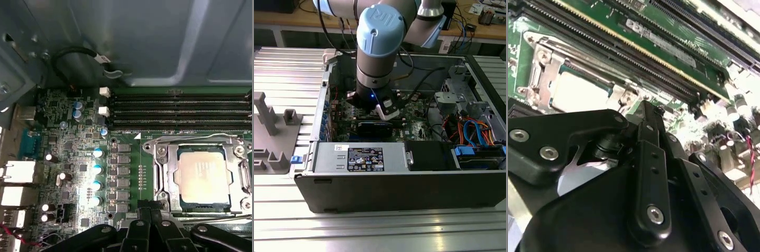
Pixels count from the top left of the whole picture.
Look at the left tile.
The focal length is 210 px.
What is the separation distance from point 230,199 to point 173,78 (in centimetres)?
12.1

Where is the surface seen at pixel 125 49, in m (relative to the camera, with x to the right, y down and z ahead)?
(-0.001, -0.062, 0.169)

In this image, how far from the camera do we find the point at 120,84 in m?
0.215

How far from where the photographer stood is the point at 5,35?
13.1 centimetres

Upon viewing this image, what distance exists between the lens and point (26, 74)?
0.155 meters

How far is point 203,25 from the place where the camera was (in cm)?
13.7

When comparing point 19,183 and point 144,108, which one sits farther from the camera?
point 144,108

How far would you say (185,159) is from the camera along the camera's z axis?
17.9 centimetres

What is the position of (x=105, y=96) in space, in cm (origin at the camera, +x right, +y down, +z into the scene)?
(-1.9, -2.7, 19.4)

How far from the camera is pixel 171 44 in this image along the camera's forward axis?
161 millimetres

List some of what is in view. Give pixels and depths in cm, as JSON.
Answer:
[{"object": "green motherboard", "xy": [68, 157], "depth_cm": 19.6}]

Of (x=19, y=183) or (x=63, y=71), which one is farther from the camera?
(x=63, y=71)

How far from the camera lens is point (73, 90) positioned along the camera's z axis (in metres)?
0.209

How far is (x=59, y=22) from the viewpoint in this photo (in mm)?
143

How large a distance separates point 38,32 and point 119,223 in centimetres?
16.0

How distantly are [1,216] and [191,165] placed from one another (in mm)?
158

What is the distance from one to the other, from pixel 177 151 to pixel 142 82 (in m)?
0.078

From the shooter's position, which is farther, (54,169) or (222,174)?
(54,169)
